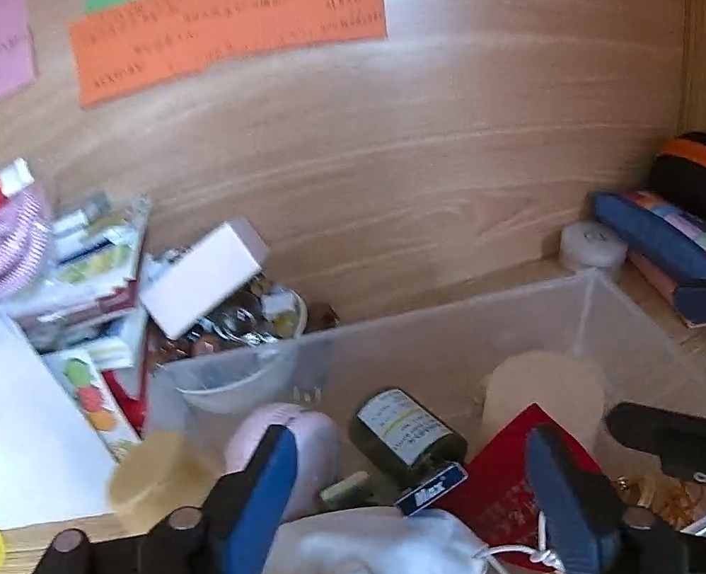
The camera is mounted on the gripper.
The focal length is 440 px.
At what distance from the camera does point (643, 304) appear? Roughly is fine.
~29 cm.
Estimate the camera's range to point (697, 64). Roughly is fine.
~28 cm.
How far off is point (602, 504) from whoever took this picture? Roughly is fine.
~7 cm.
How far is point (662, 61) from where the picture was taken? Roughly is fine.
~29 cm.
